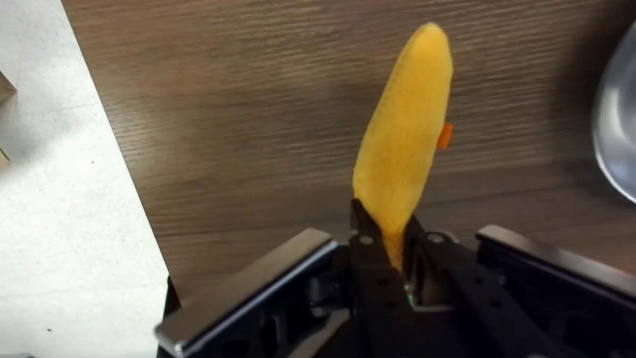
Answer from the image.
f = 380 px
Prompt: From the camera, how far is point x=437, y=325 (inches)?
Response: About 3.6 in.

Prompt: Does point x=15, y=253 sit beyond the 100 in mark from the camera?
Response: No.

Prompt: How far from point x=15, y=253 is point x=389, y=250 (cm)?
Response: About 151.8 cm.

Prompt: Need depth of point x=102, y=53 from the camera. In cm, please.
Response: About 20.8 cm.

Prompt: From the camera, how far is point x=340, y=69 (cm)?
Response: About 20.1 cm.

